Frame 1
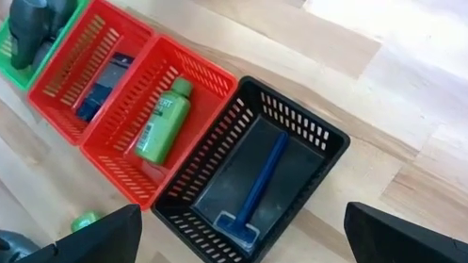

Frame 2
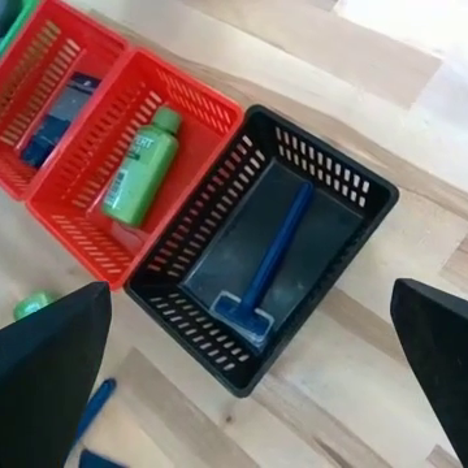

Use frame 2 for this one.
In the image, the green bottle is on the left.
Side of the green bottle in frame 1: left.
